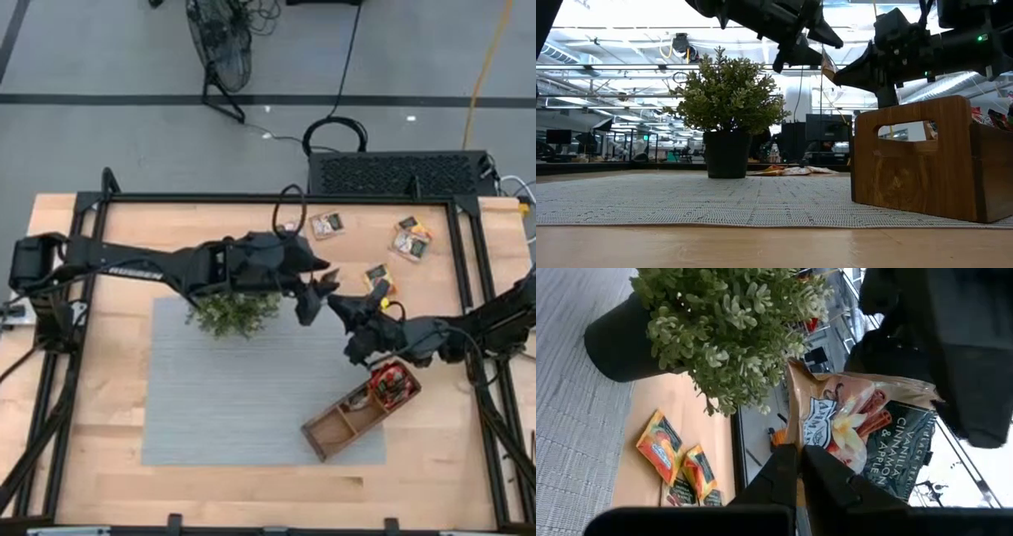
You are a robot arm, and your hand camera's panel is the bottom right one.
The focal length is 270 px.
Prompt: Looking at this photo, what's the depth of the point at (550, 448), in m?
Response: 0.180

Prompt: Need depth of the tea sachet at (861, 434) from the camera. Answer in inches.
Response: 4.7

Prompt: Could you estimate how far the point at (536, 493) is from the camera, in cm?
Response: 16.3

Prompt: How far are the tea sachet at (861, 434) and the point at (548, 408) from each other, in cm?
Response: 21.4

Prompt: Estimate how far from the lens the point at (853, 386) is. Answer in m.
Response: 0.119

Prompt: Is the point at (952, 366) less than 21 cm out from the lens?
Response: yes

